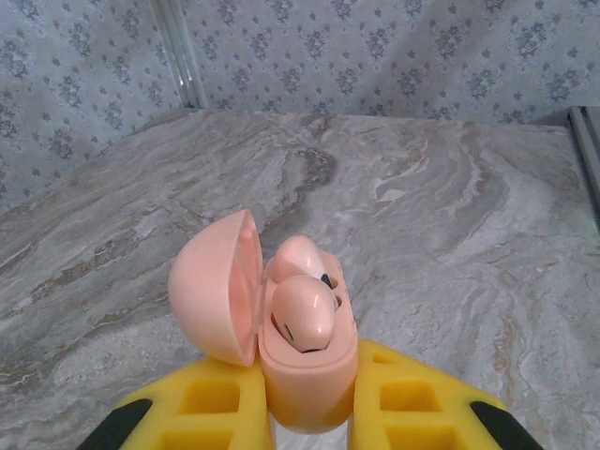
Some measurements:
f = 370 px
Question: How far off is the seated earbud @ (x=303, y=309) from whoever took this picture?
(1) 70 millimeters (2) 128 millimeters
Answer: 1

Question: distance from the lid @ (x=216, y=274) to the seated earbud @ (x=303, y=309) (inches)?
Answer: 0.7 inches

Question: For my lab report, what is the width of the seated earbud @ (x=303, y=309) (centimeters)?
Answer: 1.3 centimeters

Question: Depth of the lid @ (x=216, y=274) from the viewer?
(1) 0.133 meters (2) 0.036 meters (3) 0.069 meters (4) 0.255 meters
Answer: 3

